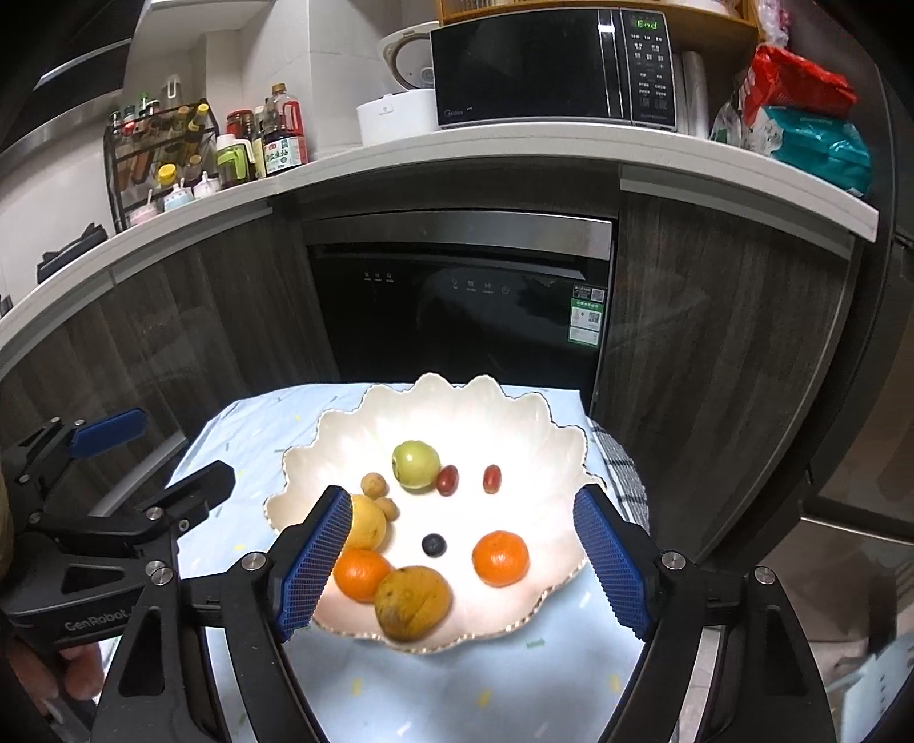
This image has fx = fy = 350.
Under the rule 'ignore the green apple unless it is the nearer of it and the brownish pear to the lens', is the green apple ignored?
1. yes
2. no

1. yes

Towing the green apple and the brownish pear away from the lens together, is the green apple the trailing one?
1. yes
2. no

2. no

